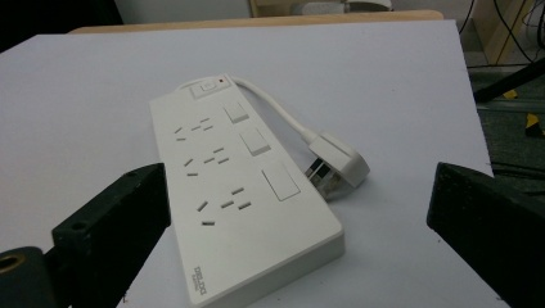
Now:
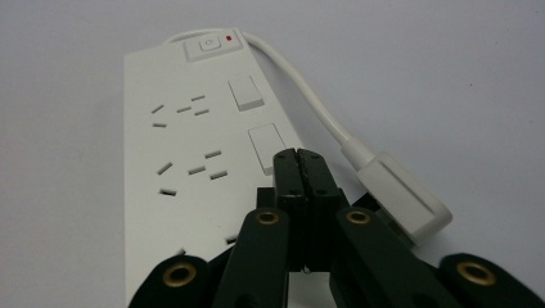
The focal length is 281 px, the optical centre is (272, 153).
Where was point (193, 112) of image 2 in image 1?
[202, 128]
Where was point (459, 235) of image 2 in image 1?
[383, 179]
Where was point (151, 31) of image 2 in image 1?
[162, 84]
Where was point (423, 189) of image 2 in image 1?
[344, 145]
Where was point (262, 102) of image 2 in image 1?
[247, 116]
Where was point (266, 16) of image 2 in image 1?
[247, 63]
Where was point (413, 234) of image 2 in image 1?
[342, 172]
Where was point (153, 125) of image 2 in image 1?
[177, 139]
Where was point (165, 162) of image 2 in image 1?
[188, 159]
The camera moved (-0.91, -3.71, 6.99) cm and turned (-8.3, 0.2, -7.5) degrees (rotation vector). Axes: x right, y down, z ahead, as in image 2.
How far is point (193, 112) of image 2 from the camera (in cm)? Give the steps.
Same point in image 1: (202, 128)
Lens distortion: small
Without the rotation = (202, 128) rotated by (8.3, -0.2, 7.5) degrees = (206, 77)
Disparity in y = 77 - 112 = -35 px
Pixels from centre = 77 - 153 = -76 px
Depth = (focal length · move down - pixels from centre · move ahead) / disparity = (281 · (-3.71) - (-76) · 6.99) / (-35) = (-1042.51 - (-531.24)) / (-35) = -511.27 / (-35) = 14.6 cm
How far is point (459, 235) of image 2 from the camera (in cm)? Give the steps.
Same point in image 1: (383, 179)
Lens distortion: small
Without the rotation = (383, 179) rotated by (8.3, -0.2, 7.5) degrees = (379, 152)
Disparity in y = 152 - 235 = -83 px
Pixels from centre = 152 - 153 = -1 px
Depth = (focal length · move down - pixels from centre · move ahead) / disparity = (281 · (-3.71) - (-1) · 6.99) / (-83) = (-1042.51 - (-6.99)) / (-83) = -1035.52 / (-83) = 12.5 cm
